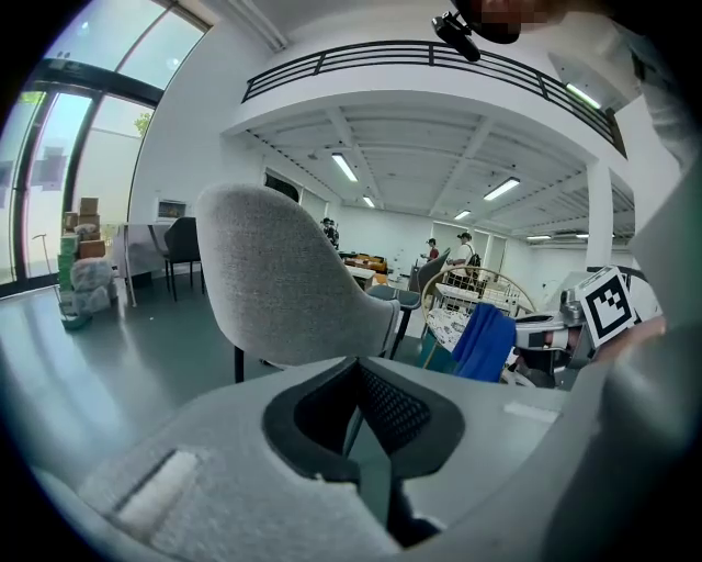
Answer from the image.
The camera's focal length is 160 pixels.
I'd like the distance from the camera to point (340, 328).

Roughly 9.3 inches.

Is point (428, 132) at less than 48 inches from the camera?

No.

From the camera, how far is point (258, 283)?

Estimated at 7.5 inches.

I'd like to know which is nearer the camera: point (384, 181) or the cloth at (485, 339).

The cloth at (485, 339), by the look of it.

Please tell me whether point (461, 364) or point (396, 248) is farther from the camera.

Point (396, 248) is farther.

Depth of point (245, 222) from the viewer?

6.4 inches from the camera.

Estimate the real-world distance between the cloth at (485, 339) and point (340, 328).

Estimated: 8.3 inches.

